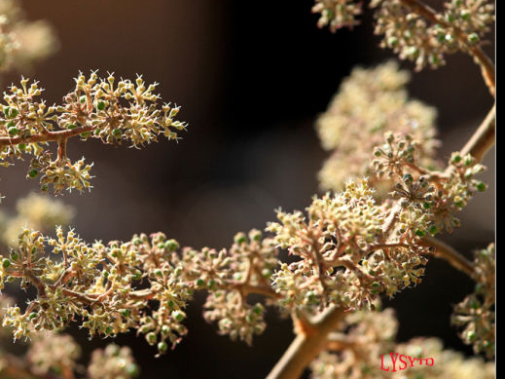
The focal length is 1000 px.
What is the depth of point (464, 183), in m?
0.21
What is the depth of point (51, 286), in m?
0.20
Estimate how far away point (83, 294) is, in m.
0.20
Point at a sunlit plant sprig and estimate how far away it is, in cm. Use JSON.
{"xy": [311, 284], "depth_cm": 20.0}
